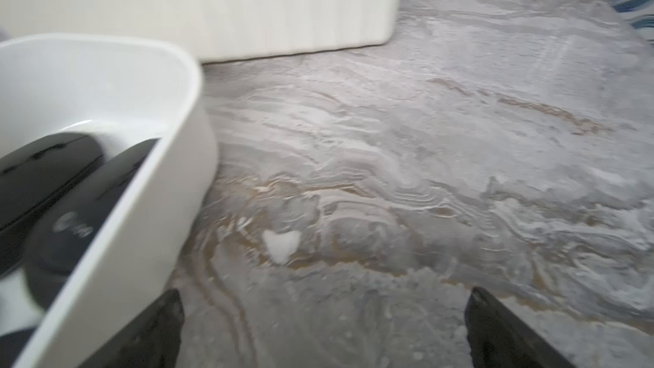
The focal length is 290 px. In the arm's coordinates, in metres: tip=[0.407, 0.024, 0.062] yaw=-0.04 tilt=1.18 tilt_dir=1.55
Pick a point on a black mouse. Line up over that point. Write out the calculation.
Black mouse: pixel (64, 232)
Where the gripper would land: (332, 335)
Offset right in the image ≈ -0.118 m
Offset up in the image ≈ 0.030 m
Image right, in the arm's axes = (cos(yaw), sin(yaw)) = (cos(-0.04), sin(-0.04)) = (0.999, -0.040)
Image up, in the arm's axes = (-sin(yaw), cos(yaw)) = (0.040, 0.999)
Move = offset right × image right + offset up × image up = -0.118 × (0.999, -0.040) + 0.030 × (0.040, 0.999) = (-0.117, 0.035) m
Goal = tip + move = (0.407, 0.024) + (-0.117, 0.035) = (0.290, 0.059) m
Distance to move = √((-0.117)² + 0.035²) = 0.122 m
Lined up to begin with (within 0.02 m)? 0.122 ≥ 0.02, so no
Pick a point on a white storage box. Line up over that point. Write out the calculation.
White storage box: pixel (118, 89)
Where the gripper would land: (332, 335)
Offset right in the image ≈ -0.142 m
Offset up in the image ≈ 0.125 m
Image right, in the arm's axes = (cos(yaw), sin(yaw)) = (cos(-0.04), sin(-0.04)) = (0.999, -0.040)
Image up, in the arm's axes = (-sin(yaw), cos(yaw)) = (0.040, 0.999)
Move = offset right × image right + offset up × image up = -0.142 × (0.999, -0.040) + 0.125 × (0.040, 0.999) = (-0.137, 0.131) m
Goal = tip + move = (0.407, 0.024) + (-0.137, 0.131) = (0.270, 0.155) m
Distance to move = √((-0.137)² + 0.131²) = 0.190 m
Lined up to begin with (within 0.02 m)? 0.190 ≥ 0.02, so no
